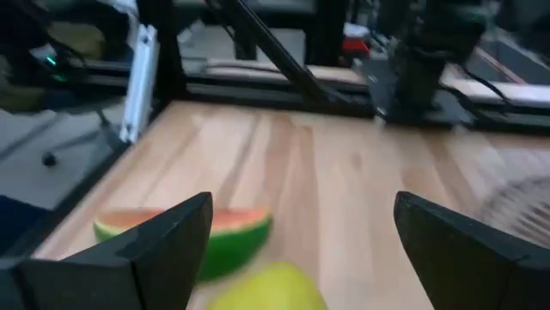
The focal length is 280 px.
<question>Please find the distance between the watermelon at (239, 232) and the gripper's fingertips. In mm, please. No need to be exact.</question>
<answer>115 millimeters</answer>
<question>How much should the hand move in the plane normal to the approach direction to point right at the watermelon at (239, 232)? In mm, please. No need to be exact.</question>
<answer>39 millimeters left, 72 millimeters down</answer>
